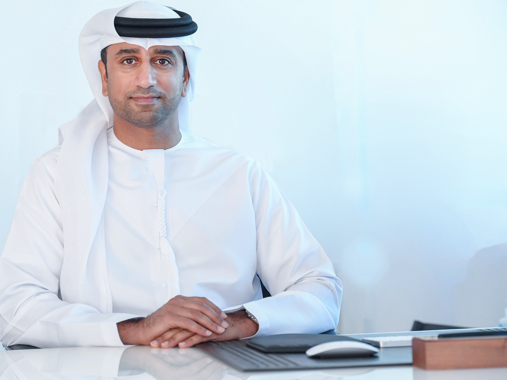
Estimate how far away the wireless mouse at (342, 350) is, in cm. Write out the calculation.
Opposite edges: (305, 351), (378, 349)
True size ≈ 11.3 cm
Size in pixels = √((378 - 305)² + (351 - 349)²) = 73 px
Focal length ≈ 1710 px
Depth = focal length · true size / size in pixels = 1710 · 11.3 / 73 = 264.7 cm
